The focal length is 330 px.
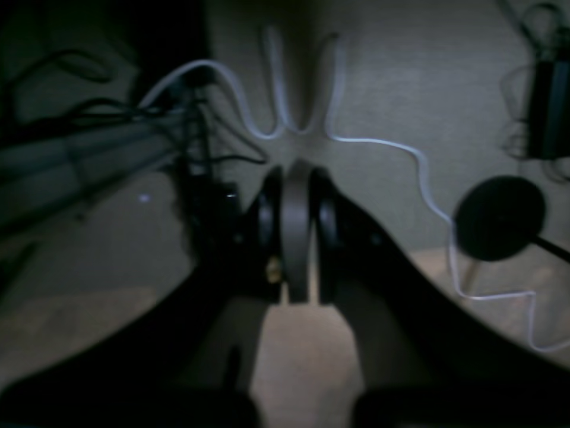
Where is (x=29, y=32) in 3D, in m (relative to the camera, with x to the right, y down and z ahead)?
(-0.215, -0.153, 0.289)

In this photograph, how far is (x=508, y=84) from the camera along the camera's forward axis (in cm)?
31.7

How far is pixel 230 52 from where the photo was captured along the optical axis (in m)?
0.299

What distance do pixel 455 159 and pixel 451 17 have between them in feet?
0.450

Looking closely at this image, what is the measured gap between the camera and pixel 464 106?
12.73 inches

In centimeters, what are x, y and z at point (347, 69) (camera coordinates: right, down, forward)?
(6.1, -13.8, 30.8)

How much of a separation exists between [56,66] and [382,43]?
29.4 cm

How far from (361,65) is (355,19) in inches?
1.52

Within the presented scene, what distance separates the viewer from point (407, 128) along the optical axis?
32.9cm

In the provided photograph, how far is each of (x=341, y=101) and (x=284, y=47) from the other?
7.3cm

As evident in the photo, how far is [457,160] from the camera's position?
343 mm

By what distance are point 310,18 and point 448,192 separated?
231 mm

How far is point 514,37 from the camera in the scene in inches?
11.93

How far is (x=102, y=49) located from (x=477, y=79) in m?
0.354

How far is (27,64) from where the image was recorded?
297mm

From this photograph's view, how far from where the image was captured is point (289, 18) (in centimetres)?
29.2

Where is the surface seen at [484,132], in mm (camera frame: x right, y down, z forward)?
(214, -87, 333)

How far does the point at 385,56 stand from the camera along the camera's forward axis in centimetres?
30.5
